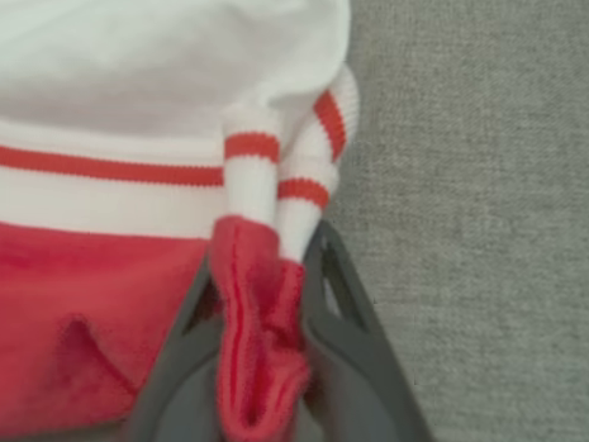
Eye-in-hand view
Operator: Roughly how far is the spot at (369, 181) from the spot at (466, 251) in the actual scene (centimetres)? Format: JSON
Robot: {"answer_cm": 2.4}
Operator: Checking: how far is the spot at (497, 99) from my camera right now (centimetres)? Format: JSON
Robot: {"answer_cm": 14.9}
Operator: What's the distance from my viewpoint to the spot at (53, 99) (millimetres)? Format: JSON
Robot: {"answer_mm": 110}
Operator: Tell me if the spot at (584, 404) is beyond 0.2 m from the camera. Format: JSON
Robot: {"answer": false}
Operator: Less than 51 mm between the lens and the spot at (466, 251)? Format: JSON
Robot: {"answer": false}
